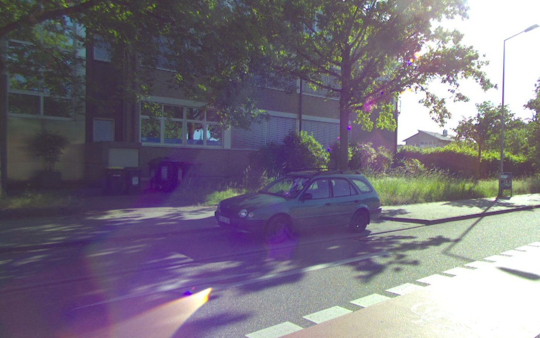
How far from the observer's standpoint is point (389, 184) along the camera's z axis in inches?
620

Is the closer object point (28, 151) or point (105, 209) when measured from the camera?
point (105, 209)

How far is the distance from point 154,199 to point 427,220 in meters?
8.77

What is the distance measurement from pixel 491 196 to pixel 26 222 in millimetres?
18698

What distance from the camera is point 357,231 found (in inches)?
357

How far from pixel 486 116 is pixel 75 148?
22.5 metres

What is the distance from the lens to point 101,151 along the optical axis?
601 inches

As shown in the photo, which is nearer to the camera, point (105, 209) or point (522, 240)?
point (522, 240)

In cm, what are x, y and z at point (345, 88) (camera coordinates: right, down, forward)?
(331, -336, 1643)

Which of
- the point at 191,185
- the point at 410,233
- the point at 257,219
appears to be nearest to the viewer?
the point at 257,219

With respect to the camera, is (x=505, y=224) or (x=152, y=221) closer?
(x=152, y=221)

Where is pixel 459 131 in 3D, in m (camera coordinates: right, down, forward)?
(12.42, -2.37, 24.11)

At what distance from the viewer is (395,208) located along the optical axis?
1258 cm

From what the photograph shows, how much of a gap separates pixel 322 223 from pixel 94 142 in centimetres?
1341

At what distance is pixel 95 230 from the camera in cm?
815

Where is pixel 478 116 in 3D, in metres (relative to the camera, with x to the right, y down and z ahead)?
(13.33, -3.23, 23.44)

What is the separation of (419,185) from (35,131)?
15.6 meters

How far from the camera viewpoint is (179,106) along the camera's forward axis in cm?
2193

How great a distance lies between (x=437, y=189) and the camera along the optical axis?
16.7m

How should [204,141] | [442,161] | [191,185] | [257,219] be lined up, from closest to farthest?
1. [257,219]
2. [191,185]
3. [204,141]
4. [442,161]

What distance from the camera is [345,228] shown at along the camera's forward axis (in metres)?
9.47

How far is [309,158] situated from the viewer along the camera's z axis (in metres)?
17.7

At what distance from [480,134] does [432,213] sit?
13065 mm
